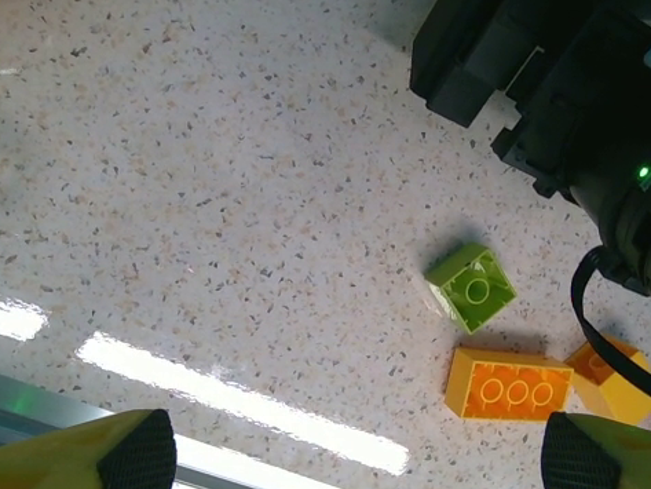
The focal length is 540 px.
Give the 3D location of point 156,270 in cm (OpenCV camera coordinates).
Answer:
(-7.5, 1.2, 24.1)

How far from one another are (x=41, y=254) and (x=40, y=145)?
0.147 ft

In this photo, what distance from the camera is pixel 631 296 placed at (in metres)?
0.313

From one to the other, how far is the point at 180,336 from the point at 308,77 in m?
0.132

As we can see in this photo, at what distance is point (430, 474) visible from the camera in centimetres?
29.6

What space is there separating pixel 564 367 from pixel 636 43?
175 millimetres

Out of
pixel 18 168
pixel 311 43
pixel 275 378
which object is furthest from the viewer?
pixel 275 378

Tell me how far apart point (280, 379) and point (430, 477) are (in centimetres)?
10.8

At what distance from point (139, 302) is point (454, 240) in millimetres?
156

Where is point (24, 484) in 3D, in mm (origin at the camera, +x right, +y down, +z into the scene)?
(-39, 31, 71)

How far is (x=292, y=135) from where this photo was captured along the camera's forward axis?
0.246 m

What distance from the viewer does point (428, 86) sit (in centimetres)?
20.9

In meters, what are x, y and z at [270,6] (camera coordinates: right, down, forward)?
(-0.024, -0.104, 0.234)

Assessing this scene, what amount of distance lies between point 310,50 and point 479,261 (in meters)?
0.129

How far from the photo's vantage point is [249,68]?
236 millimetres

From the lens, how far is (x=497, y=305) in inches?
10.41

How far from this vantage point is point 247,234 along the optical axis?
0.248 metres

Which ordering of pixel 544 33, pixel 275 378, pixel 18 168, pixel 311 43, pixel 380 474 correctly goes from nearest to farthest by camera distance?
pixel 544 33, pixel 18 168, pixel 311 43, pixel 275 378, pixel 380 474

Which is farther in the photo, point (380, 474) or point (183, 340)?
point (380, 474)

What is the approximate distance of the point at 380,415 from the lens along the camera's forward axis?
28.2cm

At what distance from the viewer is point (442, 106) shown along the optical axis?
20.5cm

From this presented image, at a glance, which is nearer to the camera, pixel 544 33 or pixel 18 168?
pixel 544 33

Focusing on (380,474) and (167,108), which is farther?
(380,474)
